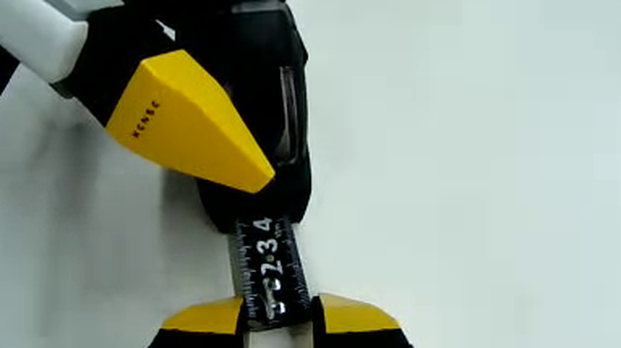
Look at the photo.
Question: From the camera, how far is the tape measure (cm)? Digits only.
Answer: 12.5

Question: Let me know whether the tape measure exceeds 5.8 centimeters in width.
Answer: No.

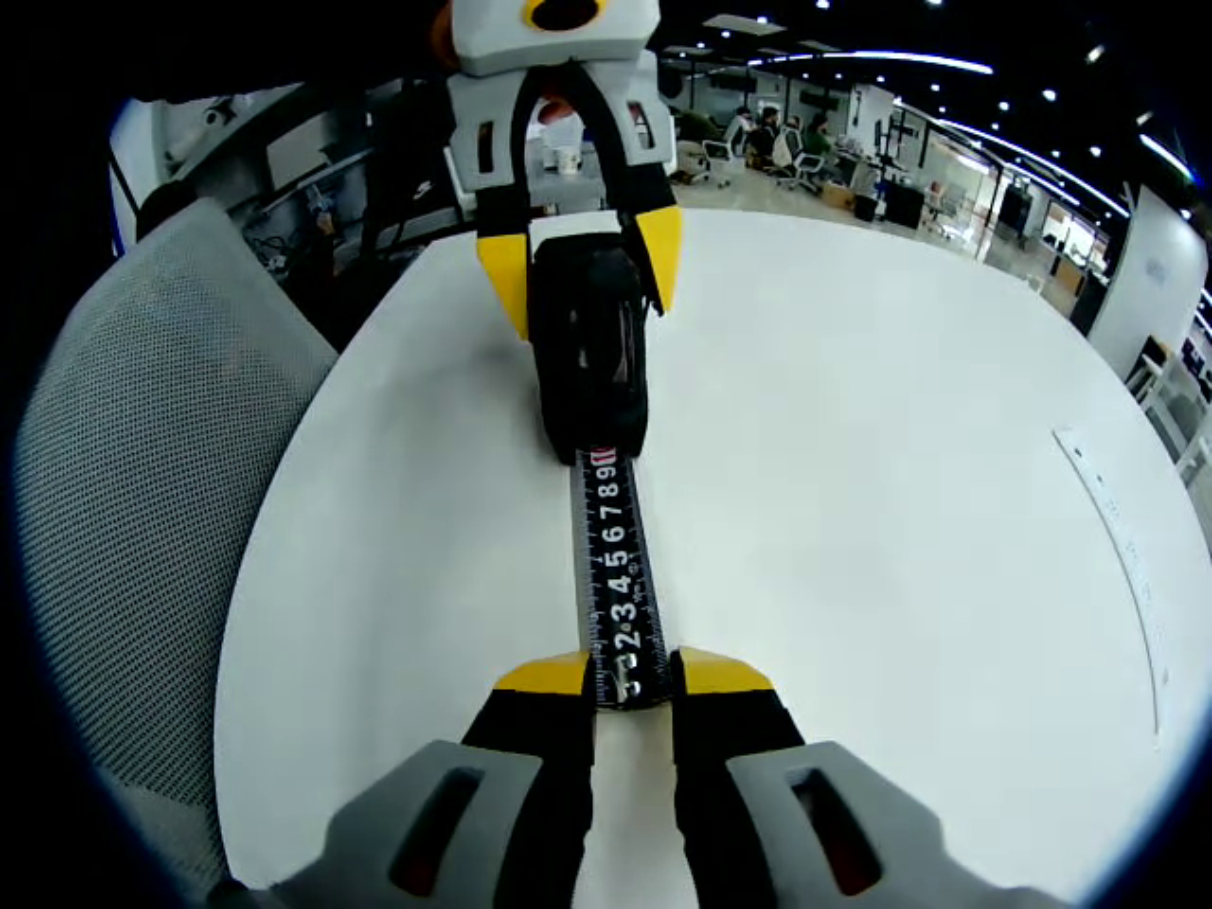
Question: From the camera, how far is the black numbered blade (cm)? Digits only.
Answer: 11.5

Question: Let me know whether the black numbered blade exceeds 5.7 centimeters in width.
Answer: No.

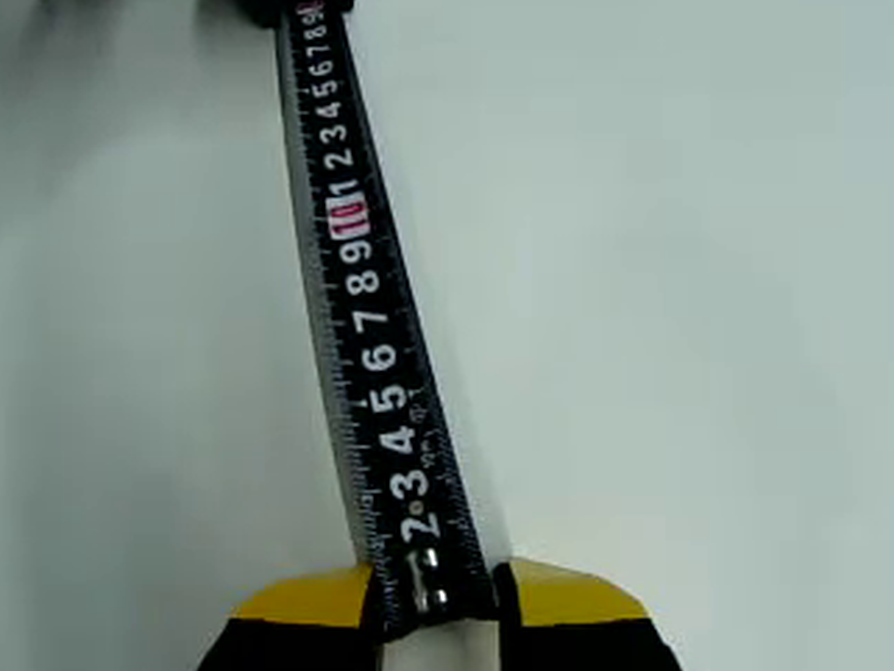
Question: From the camera, how far is the tape measure (cm)? Digits only.
Answer: 12.8

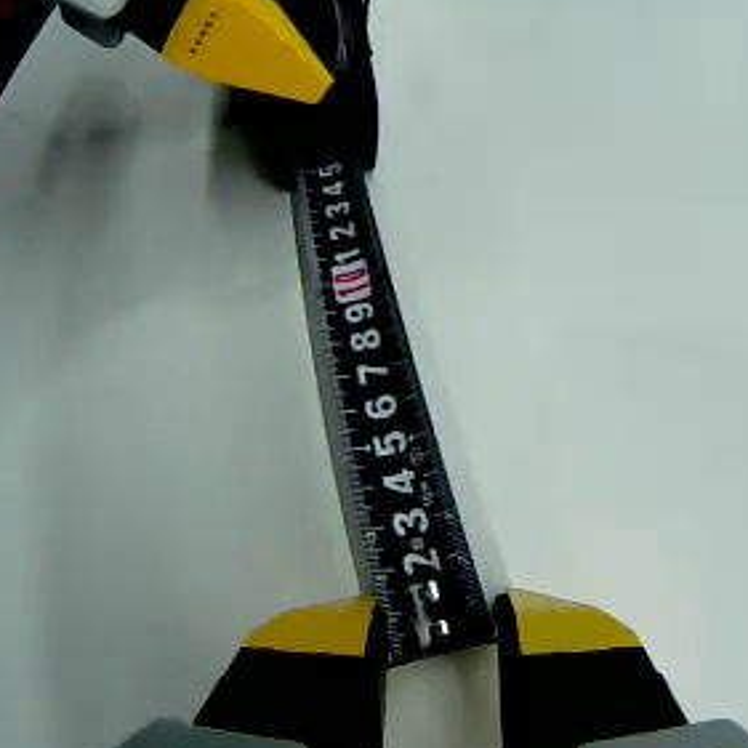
Question: From the camera, how far is the tape measure (cm)? Digits only.
Answer: 13.0

